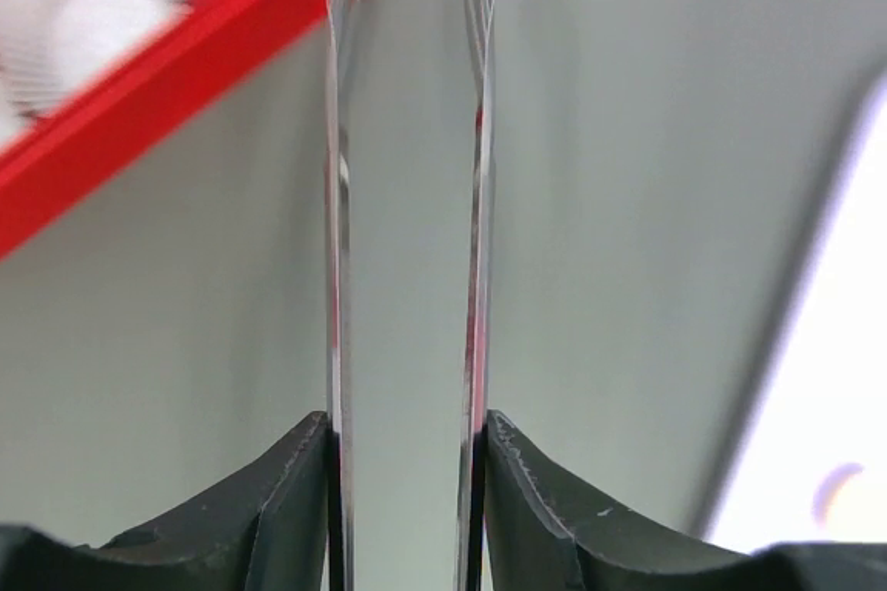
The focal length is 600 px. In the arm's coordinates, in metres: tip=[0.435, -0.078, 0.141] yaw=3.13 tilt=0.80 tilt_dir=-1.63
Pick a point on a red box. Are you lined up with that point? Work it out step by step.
Red box: pixel (102, 125)
Going straight down, the gripper lands at: (395, 373)
Offset right in the picture: about -0.106 m
Offset up in the picture: about 0.095 m
Picture right, in the arm's axes = (cos(yaw), sin(yaw)) = (cos(3.13), sin(3.13)) = (-1.000, 0.012)
Picture up, in the arm's axes = (-sin(yaw), cos(yaw)) = (-0.012, -1.000)
Move = offset right * picture right + offset up * picture up = -0.106 * (-1.000, 0.012) + 0.095 * (-0.012, -1.000) = (0.105, -0.096) m
New position = tip + move = (0.435, -0.078) + (0.105, -0.096) = (0.540, -0.174) m
Distance to move = sqrt(0.105^2 + (-0.096)^2) = 0.142 m
Lined up (within 0.02 m)? 0.142 >= 0.02, so no
